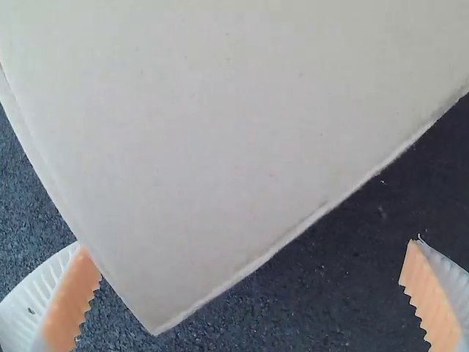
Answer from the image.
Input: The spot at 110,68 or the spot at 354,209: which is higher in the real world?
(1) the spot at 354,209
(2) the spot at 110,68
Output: 2
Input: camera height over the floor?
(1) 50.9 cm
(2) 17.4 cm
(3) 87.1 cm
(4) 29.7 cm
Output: 2
